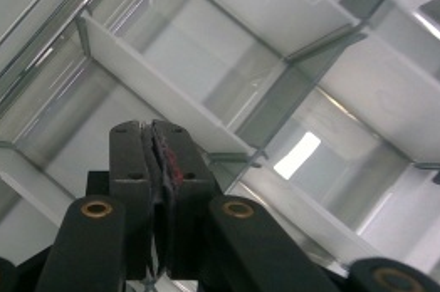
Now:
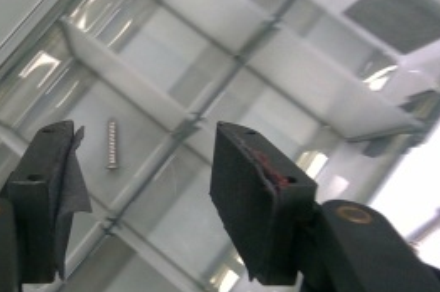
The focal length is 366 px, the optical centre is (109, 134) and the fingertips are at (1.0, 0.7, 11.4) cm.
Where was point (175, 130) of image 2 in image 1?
[211, 149]
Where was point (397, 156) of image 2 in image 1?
out of view
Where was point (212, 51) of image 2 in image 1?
[258, 51]
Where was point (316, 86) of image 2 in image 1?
[394, 101]
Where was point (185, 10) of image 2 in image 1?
out of view
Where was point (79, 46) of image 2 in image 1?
[97, 43]
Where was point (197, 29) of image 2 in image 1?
[239, 22]
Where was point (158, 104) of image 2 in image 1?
[191, 117]
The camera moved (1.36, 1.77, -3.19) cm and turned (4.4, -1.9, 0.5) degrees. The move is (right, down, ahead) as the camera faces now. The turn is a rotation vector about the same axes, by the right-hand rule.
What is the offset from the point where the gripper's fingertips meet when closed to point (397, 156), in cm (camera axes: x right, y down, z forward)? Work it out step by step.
Match in image 1: out of view, so can't triangulate
Depth by eye ≈ 13.1 cm
Right of the camera = (x - centre x) * depth / focal length = (397 - 109) * 13.1 / 366 = 10.3 cm
Down from the camera = (y - centre y) * depth / focal length = (156 - 134) * 13.1 / 366 = 0.8 cm
Offset = (right, down, depth) - fingertips = (10.3, 0.8, 13.1) - (1.0, 0.7, 11.4) = (9.3, 0.1, 1.7) cm
Between the fingers? no
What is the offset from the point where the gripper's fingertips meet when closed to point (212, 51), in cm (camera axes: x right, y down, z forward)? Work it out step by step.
Match in image 1: (258, 51)
Lens distortion: small
With the camera's turn undone = (258, 51) rotated by (-4.4, 1.9, -0.5) degrees = (269, 78)
Parallax in x = 269 - 212 = 57 px
Pixels from centre = 269 - 109 = 160 px
Depth = (focal length * move right - pixels from centre * move ahead) / parallax = (366 * 1.36 - 160 * (-3.19)) / 57 = (497.76 - (-510.4)) / 57 = 1008.16 / 57 = 17.7 cm
Right of the camera = (x - centre x) * depth / focal length = (212 - 109) * 17.7 / 366 = 5.0 cm
Down from the camera = (y - centre y) * depth / focal length = (51 - 134) * 17.7 / 366 = -4.0 cm
Offset = (right, down, depth) - fingertips = (5.0, -4.0, 17.7) - (1.0, 0.7, 11.4) = (4.0, -4.7, 6.3) cm
Between the fingers? no
